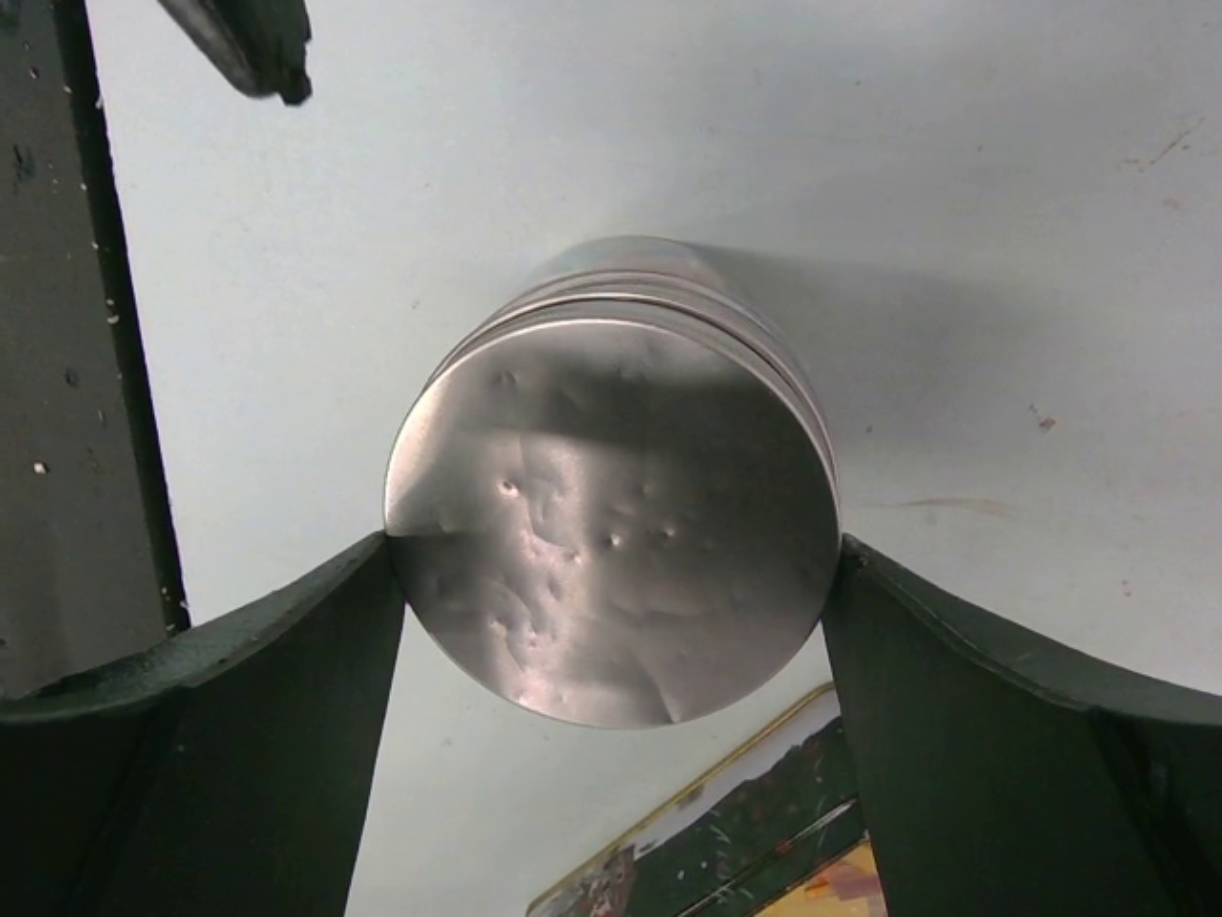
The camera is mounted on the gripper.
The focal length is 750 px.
Width of the round silver lid greater than 3.3 cm?
A) Yes B) No
A) Yes
Find the distance between the round silver lid and the camera.
A) 13.0 cm B) 26.0 cm C) 6.5 cm
A) 13.0 cm
